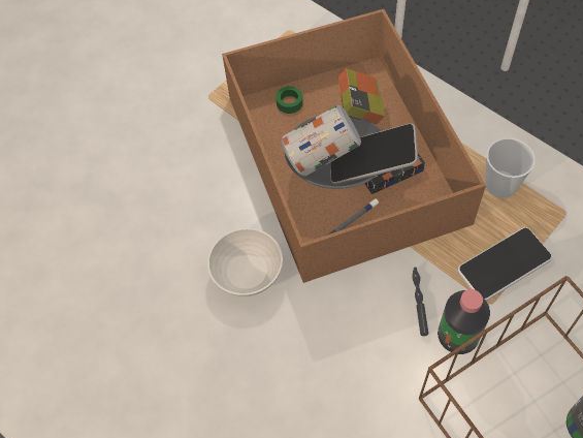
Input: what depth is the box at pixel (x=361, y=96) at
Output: 4.3 ft
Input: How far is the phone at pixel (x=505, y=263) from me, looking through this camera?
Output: 4.0 ft
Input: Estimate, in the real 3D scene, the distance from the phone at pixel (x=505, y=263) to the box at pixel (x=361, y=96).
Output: 1.2 ft
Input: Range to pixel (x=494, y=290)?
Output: 3.9 ft
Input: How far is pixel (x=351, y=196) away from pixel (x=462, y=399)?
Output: 1.2 ft
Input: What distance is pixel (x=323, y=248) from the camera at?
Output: 3.8 ft
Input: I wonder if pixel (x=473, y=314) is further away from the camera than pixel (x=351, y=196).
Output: no
